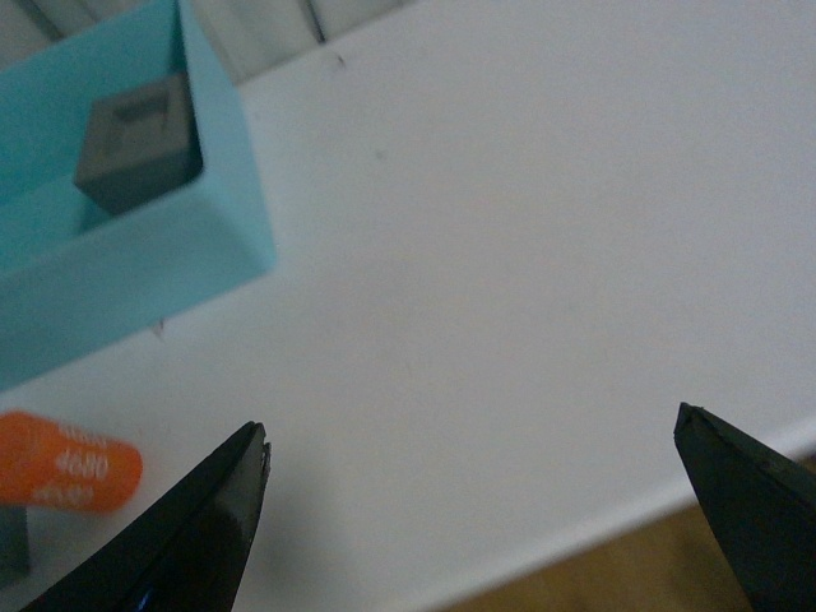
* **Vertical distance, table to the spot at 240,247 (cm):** 4
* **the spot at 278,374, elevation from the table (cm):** 0
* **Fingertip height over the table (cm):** 20
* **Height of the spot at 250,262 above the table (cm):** 2
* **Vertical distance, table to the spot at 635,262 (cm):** 0
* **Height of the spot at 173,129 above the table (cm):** 9
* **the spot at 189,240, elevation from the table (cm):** 7
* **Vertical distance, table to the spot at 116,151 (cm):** 9
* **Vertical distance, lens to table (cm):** 29
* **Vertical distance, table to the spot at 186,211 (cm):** 9
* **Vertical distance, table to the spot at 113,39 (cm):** 9
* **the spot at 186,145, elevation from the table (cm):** 8
